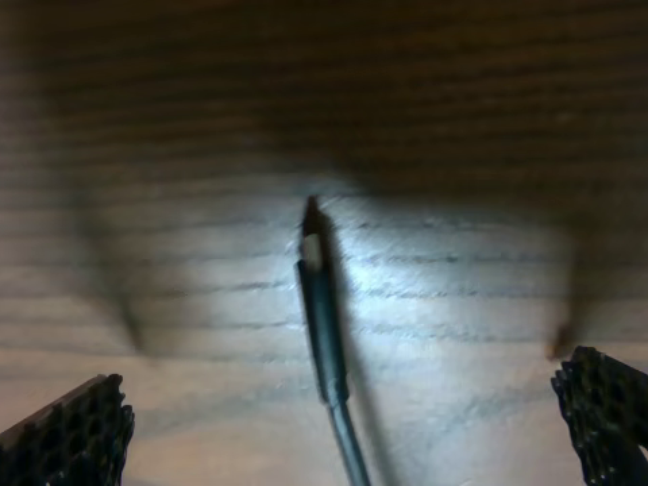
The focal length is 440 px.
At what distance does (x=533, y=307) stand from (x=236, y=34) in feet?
0.27

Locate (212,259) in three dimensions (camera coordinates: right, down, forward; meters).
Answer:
(-0.024, 0.004, 0.095)

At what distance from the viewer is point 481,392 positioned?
11.0 centimetres

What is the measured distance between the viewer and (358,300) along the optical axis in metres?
0.10

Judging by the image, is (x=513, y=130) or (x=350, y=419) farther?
(x=350, y=419)

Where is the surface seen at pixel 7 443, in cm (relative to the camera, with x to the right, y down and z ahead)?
(-4.9, 3.1, 6.7)

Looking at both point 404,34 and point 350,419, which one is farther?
point 350,419

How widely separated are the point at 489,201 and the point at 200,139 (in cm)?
5.6

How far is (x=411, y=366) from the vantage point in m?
0.11

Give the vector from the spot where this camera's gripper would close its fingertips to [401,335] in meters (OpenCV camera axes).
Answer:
(0.018, -0.013, 0.007)

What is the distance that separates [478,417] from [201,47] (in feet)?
0.36

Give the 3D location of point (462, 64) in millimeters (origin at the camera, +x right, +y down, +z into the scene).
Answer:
(23, -30, 72)

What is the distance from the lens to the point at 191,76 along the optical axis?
0.248ft

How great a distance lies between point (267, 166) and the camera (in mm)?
83

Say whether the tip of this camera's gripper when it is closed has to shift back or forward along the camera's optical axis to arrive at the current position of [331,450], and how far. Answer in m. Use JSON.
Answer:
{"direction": "forward", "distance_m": 0.031}

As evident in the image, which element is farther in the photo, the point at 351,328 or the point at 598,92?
the point at 351,328

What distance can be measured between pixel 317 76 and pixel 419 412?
0.09m

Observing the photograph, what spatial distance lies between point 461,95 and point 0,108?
0.08 m

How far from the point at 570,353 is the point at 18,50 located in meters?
0.13

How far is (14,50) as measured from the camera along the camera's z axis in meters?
0.07

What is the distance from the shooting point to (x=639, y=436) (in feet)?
0.25

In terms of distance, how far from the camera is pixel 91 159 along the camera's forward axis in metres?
0.09

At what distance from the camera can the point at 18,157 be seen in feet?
0.28

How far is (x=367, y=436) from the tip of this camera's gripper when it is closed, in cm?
3.6

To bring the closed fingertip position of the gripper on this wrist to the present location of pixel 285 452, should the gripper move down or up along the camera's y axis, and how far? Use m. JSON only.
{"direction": "down", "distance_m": 0.027}

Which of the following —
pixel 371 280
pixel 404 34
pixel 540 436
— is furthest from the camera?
pixel 540 436

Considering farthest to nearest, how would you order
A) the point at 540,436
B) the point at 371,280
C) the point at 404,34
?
1. the point at 540,436
2. the point at 371,280
3. the point at 404,34
